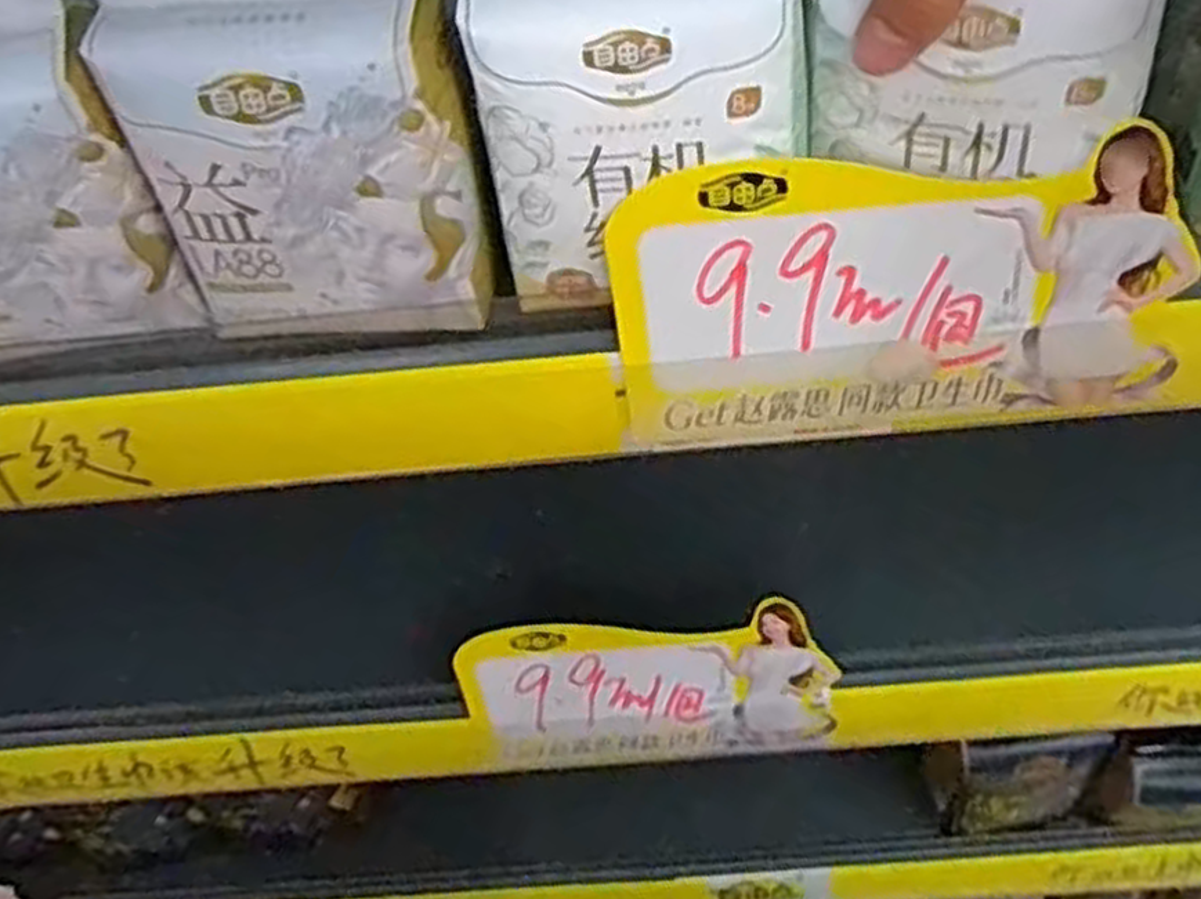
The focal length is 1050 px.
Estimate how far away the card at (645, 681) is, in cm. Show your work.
Edges: (467, 710), (840, 669)
True size ≈ 17.7 cm
Apparent size = √((840 - 467)² + (710 - 669)²) = 375 px
Distance from the camera = focal length · true size / apparent size = 1050 · 17.7 / 375 = 49.6 cm
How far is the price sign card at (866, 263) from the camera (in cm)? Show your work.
Edges: (616, 322), (1200, 259)
True size ≈ 18.2 cm
Apparent size = √((1200 - 616)² + (322 - 259)²) = 587 px
Distance from the camera = focal length · true size / apparent size = 1050 · 18.2 / 587 = 32.6 cm
